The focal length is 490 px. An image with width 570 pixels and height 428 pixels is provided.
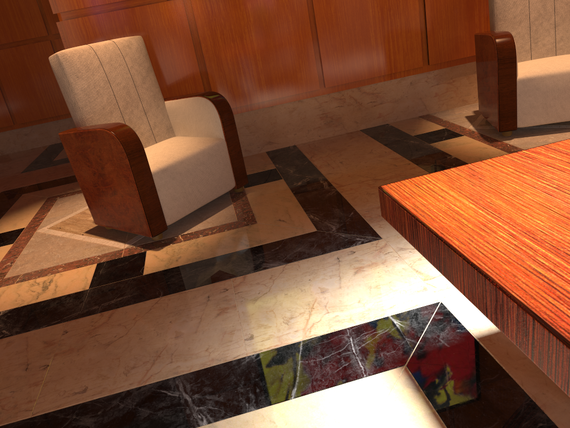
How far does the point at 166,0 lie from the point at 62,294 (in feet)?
6.45

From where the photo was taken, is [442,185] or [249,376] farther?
[249,376]

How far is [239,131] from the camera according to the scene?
11.6ft

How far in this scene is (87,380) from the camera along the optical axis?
5.14ft

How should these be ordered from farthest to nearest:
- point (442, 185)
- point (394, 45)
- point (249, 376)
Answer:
point (394, 45), point (249, 376), point (442, 185)

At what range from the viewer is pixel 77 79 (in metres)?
2.53

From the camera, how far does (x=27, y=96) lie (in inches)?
203

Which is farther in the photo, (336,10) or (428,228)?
(336,10)

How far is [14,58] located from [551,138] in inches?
194

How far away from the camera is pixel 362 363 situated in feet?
4.67

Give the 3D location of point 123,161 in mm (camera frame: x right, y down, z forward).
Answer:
(-753, -153, 2297)

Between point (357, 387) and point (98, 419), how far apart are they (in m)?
0.74

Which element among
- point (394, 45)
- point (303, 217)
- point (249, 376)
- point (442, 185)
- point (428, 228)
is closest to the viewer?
point (428, 228)

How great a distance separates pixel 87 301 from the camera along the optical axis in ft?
6.69

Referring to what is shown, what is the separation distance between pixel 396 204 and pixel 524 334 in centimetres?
45

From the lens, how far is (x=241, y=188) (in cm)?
290

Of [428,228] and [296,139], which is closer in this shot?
[428,228]

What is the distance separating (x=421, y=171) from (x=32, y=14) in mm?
4283

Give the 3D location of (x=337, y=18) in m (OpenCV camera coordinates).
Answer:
(0.36, -1.20, 3.38)

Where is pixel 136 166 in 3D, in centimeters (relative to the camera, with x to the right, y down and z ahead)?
(-70, -13, 230)

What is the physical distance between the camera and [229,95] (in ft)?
11.2

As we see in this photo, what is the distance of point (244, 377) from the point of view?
1.46m

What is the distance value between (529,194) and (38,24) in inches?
206
